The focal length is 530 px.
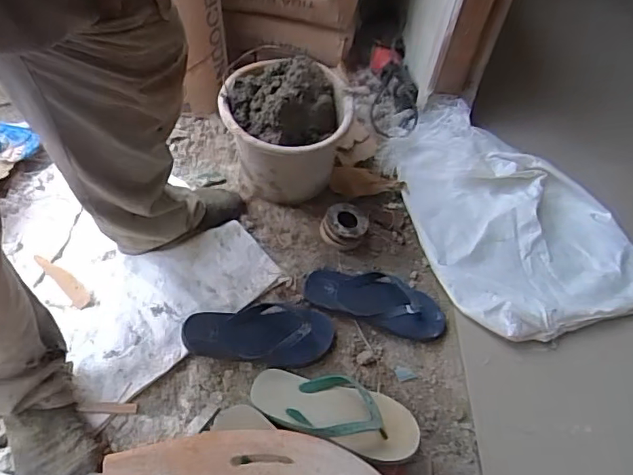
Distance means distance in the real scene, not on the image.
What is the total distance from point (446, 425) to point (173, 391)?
0.441 m

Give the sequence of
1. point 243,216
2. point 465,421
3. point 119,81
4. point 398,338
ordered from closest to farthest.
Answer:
1. point 119,81
2. point 465,421
3. point 398,338
4. point 243,216

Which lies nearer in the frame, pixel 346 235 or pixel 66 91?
pixel 66 91

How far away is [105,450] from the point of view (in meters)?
0.784

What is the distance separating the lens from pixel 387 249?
1059 mm

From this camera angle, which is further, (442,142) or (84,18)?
(442,142)

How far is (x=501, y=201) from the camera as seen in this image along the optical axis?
1.087 m

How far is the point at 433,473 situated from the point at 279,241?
0.481m

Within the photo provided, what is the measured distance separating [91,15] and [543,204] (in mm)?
904

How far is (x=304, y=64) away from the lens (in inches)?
39.88

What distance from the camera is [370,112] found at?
126.5 cm

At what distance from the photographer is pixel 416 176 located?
3.761ft

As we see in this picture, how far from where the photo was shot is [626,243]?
1045 mm

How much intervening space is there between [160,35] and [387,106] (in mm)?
726

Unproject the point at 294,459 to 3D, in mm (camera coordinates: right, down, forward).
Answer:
(-29, 283, 676)

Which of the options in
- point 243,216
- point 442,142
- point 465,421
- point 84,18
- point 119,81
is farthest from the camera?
point 442,142

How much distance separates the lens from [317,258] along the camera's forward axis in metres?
1.017

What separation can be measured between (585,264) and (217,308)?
706 mm

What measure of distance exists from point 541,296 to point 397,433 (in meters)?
0.385

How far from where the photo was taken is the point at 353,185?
3.736 feet

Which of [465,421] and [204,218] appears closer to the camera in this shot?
[465,421]

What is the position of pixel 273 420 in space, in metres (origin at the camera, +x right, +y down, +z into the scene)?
(-0.064, 0.270, 0.780)

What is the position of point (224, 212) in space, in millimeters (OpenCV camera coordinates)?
(-179, -48, 1028)
